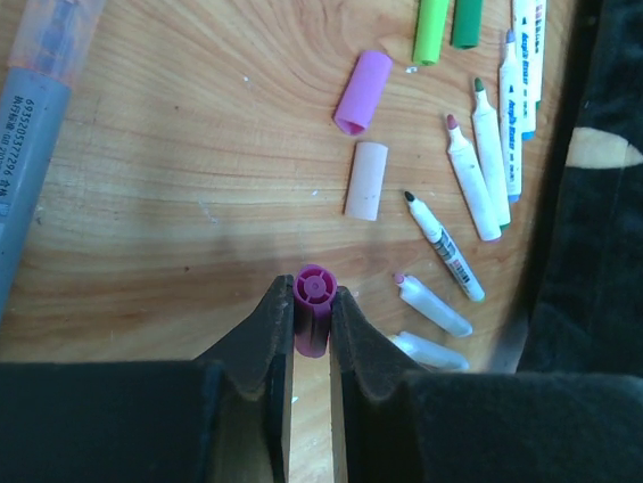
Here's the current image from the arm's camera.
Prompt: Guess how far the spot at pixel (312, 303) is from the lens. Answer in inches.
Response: 5.0 in

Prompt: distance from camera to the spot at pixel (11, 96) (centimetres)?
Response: 8.1 cm

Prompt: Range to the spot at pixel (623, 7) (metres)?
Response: 0.338 m

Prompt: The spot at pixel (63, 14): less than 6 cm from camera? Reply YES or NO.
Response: NO

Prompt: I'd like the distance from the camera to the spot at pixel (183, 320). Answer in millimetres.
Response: 131 mm

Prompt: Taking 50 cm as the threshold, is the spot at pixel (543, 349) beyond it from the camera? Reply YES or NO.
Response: NO

